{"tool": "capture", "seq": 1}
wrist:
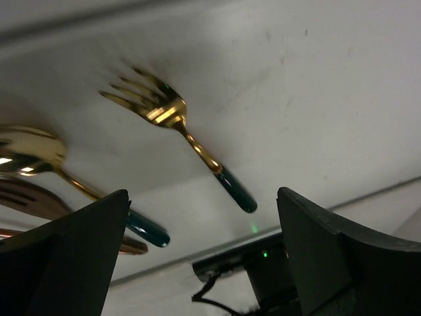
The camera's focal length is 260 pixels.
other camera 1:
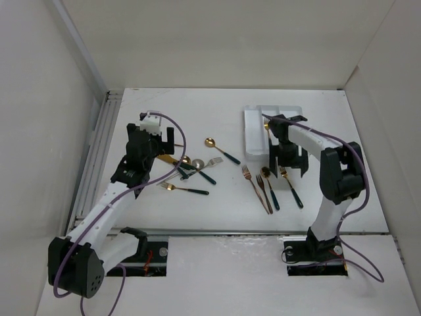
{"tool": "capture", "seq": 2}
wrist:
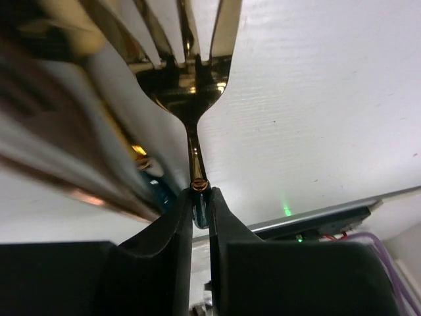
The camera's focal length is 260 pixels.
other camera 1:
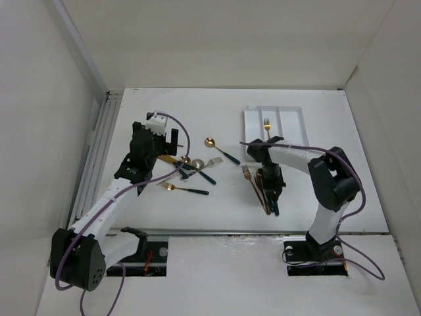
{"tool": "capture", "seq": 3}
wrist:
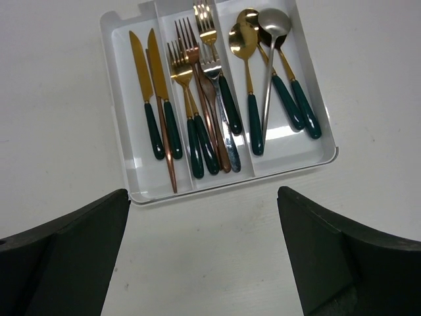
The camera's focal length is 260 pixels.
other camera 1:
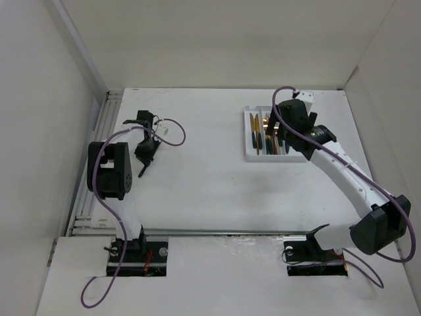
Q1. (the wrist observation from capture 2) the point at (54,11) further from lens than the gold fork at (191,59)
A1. no

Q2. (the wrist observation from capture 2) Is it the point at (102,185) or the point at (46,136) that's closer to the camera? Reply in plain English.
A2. Checking the point at (102,185) against the point at (46,136), the one with less depth is the point at (46,136).

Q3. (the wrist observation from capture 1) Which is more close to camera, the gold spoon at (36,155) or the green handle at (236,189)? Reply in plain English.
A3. Comparing the gold spoon at (36,155) and the green handle at (236,189), the smaller distance from the camera belongs to the gold spoon.

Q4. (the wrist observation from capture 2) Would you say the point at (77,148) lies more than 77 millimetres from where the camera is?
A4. yes

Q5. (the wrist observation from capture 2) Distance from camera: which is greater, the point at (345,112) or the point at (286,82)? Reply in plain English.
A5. Seen from the camera, of the point at (345,112) and the point at (286,82) the further one is the point at (345,112).

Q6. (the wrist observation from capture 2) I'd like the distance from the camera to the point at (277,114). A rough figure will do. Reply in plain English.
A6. The photo places the point at (277,114) at a depth of 123 millimetres.

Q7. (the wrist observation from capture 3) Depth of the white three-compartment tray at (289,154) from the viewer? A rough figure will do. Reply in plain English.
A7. The white three-compartment tray at (289,154) lies at roughly 352 millimetres from the camera.

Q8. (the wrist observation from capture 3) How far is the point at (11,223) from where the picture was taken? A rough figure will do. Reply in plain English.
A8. The depth of the point at (11,223) is 372 millimetres.

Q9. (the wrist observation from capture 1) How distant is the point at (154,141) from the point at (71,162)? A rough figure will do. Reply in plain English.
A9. The vector from the point at (71,162) to the point at (154,141) has a length of 51 millimetres.

